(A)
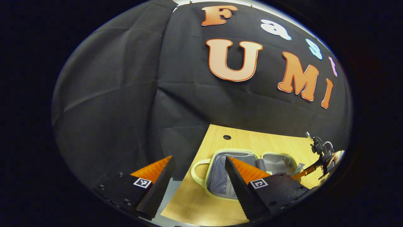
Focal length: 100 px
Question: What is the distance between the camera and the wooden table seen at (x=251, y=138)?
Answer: 547 mm

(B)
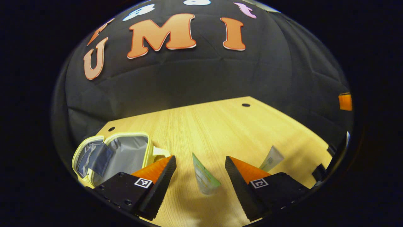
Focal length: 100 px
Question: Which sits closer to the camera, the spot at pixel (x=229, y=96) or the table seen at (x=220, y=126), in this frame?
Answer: the table seen at (x=220, y=126)

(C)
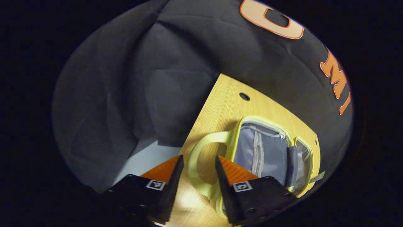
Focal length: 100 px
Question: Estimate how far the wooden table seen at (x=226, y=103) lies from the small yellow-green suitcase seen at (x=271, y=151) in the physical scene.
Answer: 221 mm

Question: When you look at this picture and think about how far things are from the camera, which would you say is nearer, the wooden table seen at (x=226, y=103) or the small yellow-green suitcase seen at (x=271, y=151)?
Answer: the small yellow-green suitcase

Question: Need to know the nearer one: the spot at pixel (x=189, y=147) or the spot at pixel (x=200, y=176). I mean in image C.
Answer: the spot at pixel (x=200, y=176)

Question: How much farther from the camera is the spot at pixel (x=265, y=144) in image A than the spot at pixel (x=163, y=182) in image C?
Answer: 421 mm

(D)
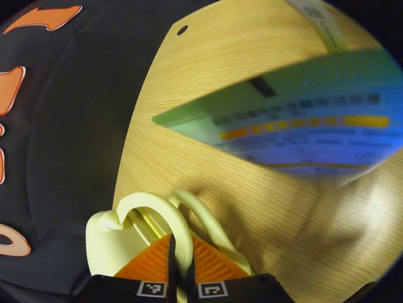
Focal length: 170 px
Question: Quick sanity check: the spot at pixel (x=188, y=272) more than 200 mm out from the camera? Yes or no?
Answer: no

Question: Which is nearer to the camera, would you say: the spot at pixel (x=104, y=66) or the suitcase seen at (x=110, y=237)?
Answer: the suitcase seen at (x=110, y=237)

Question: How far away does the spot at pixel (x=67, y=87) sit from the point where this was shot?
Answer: 356 mm

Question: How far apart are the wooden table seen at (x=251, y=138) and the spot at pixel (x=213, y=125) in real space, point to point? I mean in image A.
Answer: 280 mm

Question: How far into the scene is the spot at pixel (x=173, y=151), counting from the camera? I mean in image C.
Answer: 816 mm

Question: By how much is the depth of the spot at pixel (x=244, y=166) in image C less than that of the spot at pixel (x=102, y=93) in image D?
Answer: 265 mm

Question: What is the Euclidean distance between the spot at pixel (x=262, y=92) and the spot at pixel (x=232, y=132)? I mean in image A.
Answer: 340 mm

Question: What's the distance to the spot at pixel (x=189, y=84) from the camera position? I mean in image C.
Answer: 454 mm

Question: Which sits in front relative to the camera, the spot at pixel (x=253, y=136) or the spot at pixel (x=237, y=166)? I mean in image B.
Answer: the spot at pixel (x=237, y=166)

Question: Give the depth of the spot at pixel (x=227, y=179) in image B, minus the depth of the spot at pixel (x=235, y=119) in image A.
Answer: -441 mm

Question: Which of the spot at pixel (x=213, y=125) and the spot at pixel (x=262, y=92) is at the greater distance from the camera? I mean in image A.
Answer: the spot at pixel (x=213, y=125)

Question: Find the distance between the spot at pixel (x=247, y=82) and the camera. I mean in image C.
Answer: 464 mm

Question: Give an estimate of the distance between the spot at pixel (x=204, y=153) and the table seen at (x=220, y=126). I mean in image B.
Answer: 165 mm

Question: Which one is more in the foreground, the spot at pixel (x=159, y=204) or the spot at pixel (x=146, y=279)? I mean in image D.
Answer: the spot at pixel (x=146, y=279)

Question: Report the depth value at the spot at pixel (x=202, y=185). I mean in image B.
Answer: 186 mm

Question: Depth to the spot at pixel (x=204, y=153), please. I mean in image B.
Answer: 288 mm

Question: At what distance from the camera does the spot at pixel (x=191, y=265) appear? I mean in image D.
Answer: 86 mm

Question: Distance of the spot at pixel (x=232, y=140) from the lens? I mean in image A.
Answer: 522 mm

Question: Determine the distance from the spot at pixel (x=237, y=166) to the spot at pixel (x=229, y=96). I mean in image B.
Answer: 592 mm

